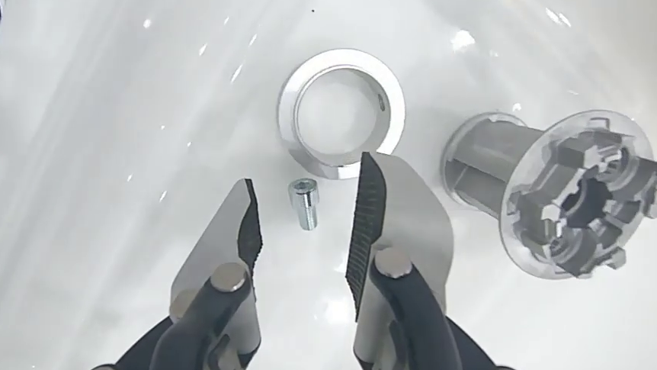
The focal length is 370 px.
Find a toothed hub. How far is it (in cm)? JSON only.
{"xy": [561, 201], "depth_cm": 10.8}
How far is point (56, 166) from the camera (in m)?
0.15
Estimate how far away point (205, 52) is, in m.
0.14
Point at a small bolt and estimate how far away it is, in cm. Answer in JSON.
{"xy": [303, 206], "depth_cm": 16.3}
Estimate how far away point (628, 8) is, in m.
0.17
